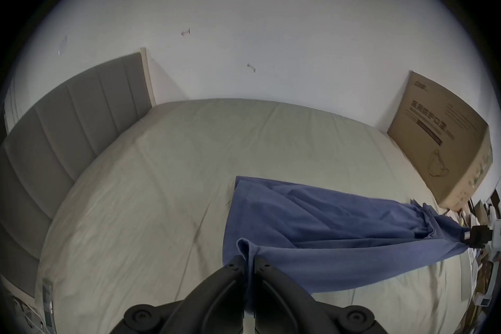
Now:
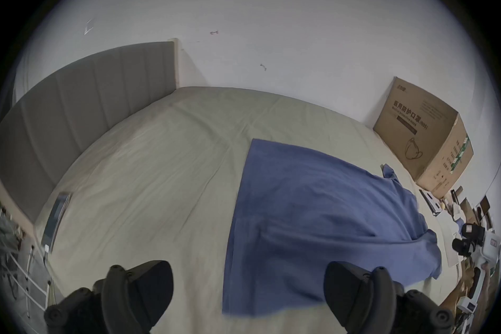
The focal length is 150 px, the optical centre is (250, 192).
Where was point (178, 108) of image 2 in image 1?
[140, 146]
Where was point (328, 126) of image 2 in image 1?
[343, 149]
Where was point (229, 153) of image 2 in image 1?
[191, 258]
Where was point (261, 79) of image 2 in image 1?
[250, 83]
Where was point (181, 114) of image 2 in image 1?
[140, 160]
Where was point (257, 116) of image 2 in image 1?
[241, 153]
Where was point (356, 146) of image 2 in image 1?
[380, 179]
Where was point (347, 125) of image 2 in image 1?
[363, 140]
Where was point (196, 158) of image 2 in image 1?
[147, 268]
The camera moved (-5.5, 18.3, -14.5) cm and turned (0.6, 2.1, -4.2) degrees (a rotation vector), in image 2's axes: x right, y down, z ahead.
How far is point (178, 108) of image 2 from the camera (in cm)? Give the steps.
Same point in image 1: (140, 146)
Lens distortion: too large to triangulate
Depth by eye ≈ 51.6 cm
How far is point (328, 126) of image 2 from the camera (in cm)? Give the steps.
Same point in image 1: (343, 149)
Lens distortion: too large to triangulate
Depth by eye ≈ 57.3 cm
